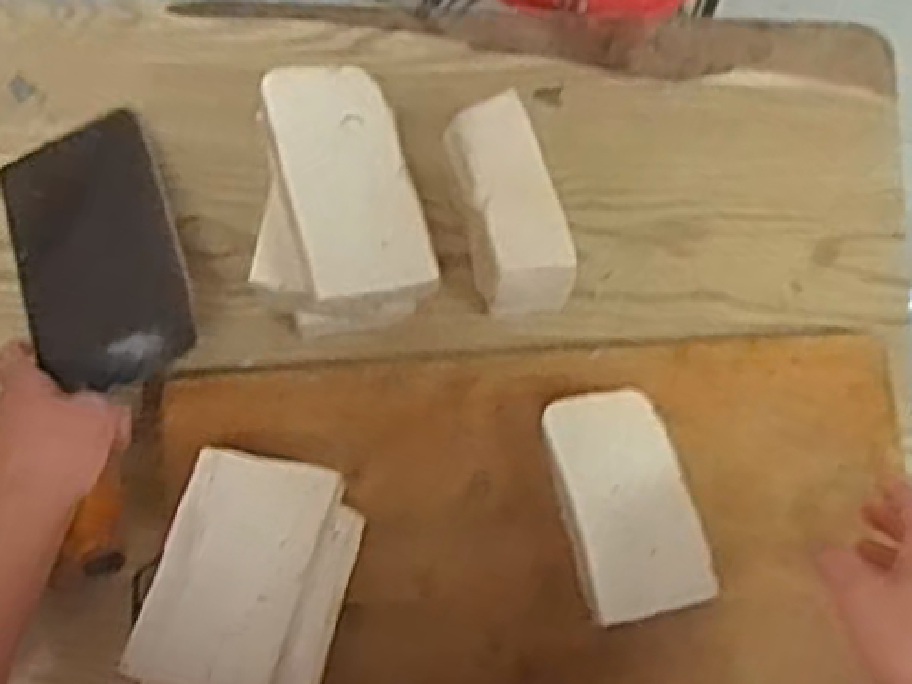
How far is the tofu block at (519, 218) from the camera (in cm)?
76.3
